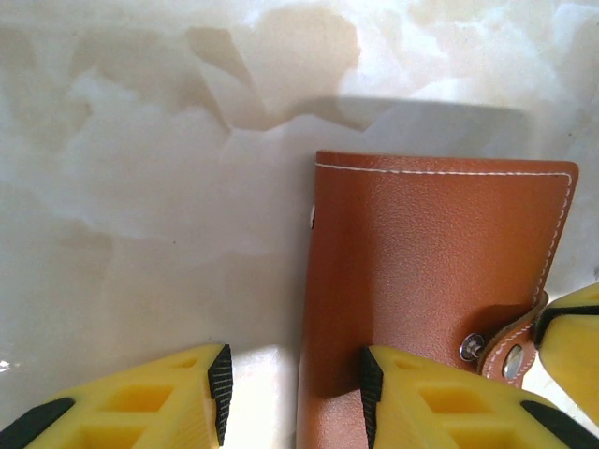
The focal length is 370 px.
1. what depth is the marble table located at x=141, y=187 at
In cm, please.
about 7.6 cm
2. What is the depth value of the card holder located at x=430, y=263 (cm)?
about 9.0 cm
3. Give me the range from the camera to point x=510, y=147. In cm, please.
about 11.6 cm
